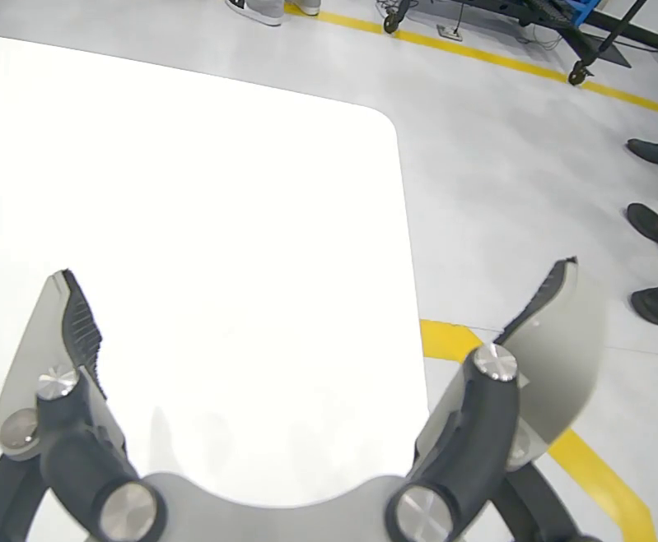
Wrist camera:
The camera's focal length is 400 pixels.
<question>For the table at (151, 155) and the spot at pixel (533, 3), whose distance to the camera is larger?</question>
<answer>The spot at pixel (533, 3)</answer>
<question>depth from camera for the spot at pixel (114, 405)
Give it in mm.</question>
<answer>~228mm</answer>
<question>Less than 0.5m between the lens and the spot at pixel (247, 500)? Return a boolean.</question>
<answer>True</answer>
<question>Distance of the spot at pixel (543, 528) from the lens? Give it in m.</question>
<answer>~0.079m</answer>
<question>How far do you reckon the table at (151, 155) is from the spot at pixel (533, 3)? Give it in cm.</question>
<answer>~230.0cm</answer>
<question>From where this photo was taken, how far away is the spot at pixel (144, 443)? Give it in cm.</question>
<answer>~22.4cm</answer>
